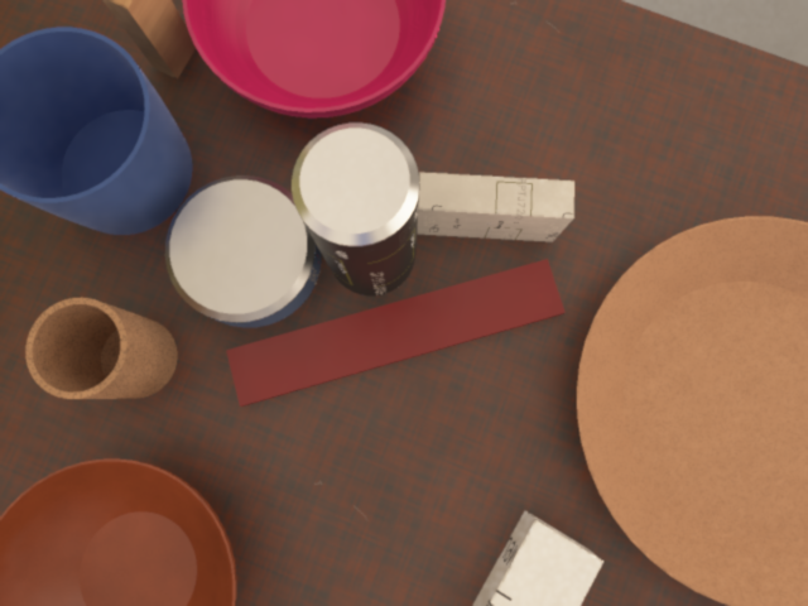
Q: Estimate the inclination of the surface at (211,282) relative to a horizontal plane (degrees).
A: 0°
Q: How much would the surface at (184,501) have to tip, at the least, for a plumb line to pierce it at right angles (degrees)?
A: 47°
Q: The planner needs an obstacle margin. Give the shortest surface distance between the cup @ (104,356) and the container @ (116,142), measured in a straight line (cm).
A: 4.7 cm
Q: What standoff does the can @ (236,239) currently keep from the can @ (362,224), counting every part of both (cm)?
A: 0.4 cm
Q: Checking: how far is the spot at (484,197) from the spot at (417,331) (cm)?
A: 8.8 cm
